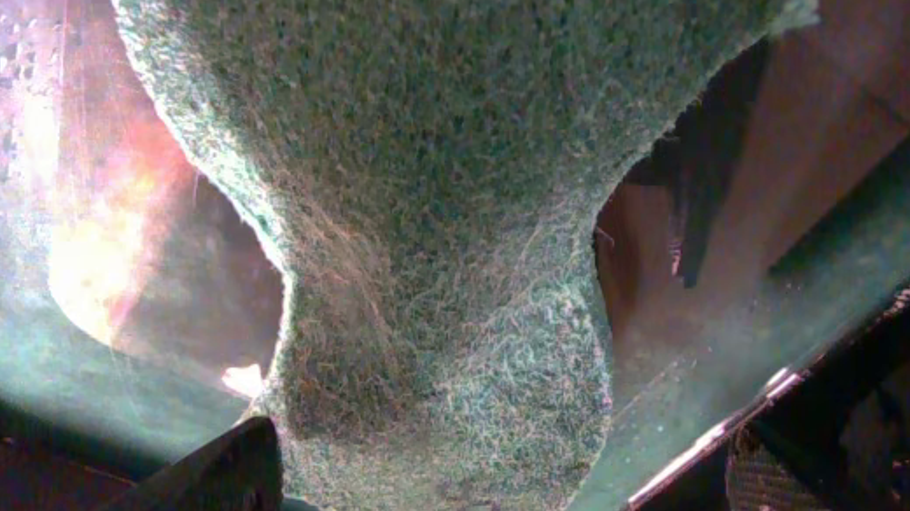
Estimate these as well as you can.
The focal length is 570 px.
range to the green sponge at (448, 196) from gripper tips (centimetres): 5.1
